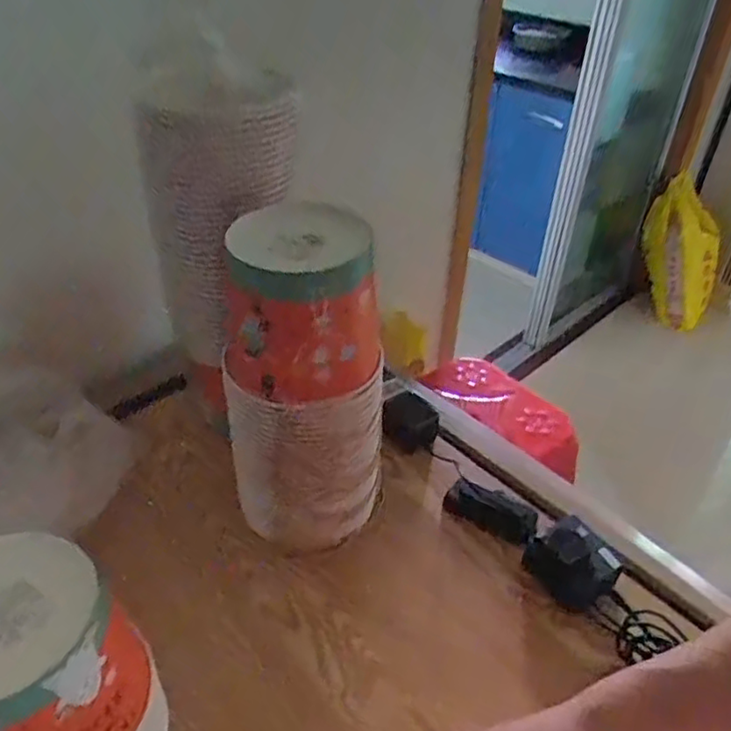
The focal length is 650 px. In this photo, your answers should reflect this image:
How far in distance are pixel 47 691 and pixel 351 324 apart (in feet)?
1.180

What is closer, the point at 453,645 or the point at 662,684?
the point at 662,684

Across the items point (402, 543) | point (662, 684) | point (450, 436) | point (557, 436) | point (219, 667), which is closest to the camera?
point (662, 684)

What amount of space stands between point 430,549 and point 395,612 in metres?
0.084

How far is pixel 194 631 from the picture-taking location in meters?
0.696

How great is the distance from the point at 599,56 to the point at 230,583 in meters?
2.077

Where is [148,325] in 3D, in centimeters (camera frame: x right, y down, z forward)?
(-27.2, -5.0, 81.8)

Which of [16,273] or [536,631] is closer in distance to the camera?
[536,631]

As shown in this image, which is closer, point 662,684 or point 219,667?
point 662,684

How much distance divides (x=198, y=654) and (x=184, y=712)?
57 mm

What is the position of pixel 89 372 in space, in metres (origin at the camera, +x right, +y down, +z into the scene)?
(-0.354, 0.008, 0.839)

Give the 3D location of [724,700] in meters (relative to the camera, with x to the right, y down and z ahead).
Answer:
(0.208, 0.194, 0.377)

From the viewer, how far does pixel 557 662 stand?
67.2 centimetres

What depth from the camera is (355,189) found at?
1529 millimetres

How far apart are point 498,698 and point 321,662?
18.0 centimetres

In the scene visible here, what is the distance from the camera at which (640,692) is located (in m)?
0.382

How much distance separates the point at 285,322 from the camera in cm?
57.4

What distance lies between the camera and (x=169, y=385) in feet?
2.749

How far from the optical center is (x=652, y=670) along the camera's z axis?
385 millimetres

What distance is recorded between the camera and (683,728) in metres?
0.379

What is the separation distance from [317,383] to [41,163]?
45.1 cm

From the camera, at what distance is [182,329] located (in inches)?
31.95

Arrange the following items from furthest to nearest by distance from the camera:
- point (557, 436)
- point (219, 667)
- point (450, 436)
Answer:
point (557, 436), point (450, 436), point (219, 667)
